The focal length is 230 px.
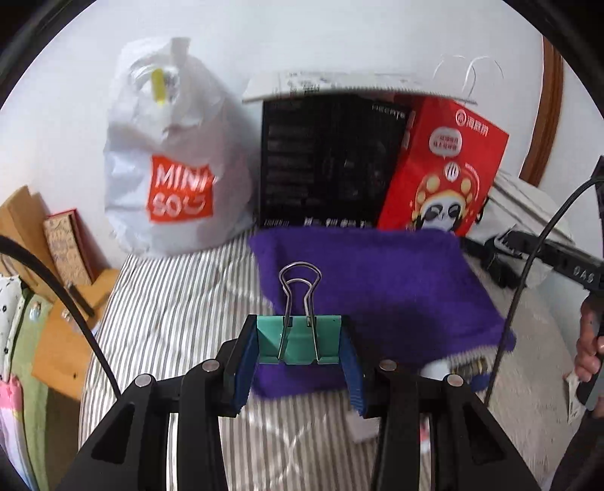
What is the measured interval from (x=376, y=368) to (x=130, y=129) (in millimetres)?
275

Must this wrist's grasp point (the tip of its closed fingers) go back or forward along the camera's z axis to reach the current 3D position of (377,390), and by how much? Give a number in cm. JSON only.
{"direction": "back", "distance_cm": 6.4}

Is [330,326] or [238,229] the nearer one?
[330,326]

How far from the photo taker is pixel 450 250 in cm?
35.9

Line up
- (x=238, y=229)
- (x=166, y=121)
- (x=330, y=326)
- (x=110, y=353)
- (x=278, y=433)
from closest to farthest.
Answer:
(x=330, y=326) < (x=166, y=121) < (x=278, y=433) < (x=110, y=353) < (x=238, y=229)

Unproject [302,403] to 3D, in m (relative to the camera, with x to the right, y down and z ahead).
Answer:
(0.005, 0.139, 0.197)

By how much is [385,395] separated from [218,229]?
0.299 metres

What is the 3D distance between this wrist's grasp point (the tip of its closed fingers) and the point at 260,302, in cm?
16.0

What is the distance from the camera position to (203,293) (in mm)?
283

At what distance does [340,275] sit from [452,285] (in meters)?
0.199

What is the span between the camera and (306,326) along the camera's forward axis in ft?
0.363

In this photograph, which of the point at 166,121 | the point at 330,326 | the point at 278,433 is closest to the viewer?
the point at 330,326

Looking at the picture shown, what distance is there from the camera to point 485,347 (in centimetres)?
24.1

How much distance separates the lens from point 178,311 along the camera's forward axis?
0.845 feet

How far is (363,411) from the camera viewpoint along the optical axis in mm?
62

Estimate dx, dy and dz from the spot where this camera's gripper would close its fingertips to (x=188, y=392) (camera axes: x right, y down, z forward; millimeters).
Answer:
(-34, 6, -72)

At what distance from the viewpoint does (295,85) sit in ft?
0.596

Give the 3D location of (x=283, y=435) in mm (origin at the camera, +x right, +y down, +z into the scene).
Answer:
(-13, 161, 172)

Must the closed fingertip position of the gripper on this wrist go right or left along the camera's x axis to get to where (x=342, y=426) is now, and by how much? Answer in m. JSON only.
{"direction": "right", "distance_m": 0.043}

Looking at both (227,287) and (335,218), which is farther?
(335,218)

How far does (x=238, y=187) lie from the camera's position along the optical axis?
11.76 inches

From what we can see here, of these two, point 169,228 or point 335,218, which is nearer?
point 169,228

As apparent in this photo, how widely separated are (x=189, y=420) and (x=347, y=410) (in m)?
0.196

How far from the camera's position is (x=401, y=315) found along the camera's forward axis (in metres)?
0.276

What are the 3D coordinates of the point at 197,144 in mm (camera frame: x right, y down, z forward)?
(-100, -117, 194)

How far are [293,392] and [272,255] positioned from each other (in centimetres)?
16.5

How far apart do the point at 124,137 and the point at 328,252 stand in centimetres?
31.6
